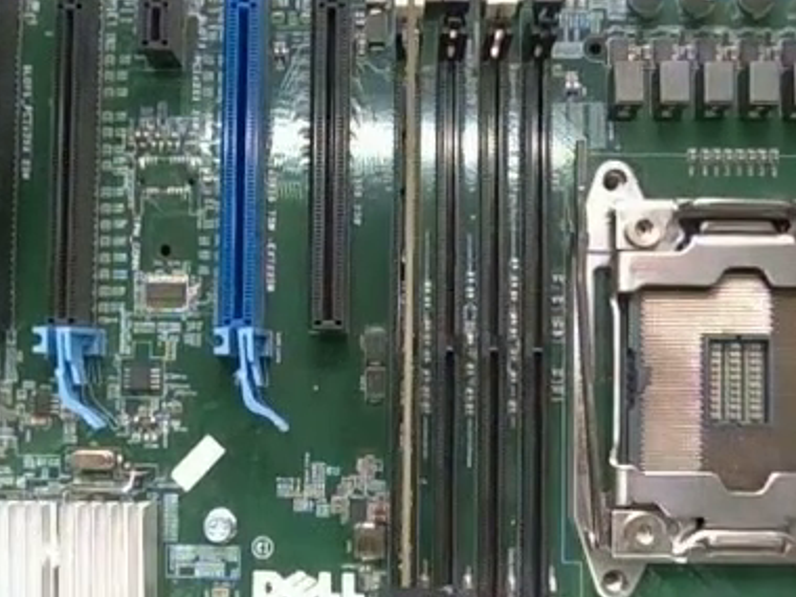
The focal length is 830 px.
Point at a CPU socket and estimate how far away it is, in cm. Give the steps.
Pixel: (738, 329)
Endpoints: (742, 202), (742, 562)
Size in the image = 562 - 202 = 360 px
Physical size ≈ 8.4 cm
Distance from the camera = focal length · physical size / size in the image = 830 · 8.4 / 360 = 19.4 cm
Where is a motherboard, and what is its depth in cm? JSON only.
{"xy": [449, 244], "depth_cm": 19.7}
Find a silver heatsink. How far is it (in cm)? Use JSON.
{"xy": [49, 570], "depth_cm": 19.1}
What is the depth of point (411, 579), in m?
0.193
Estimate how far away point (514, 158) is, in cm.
19.7
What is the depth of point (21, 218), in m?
0.202
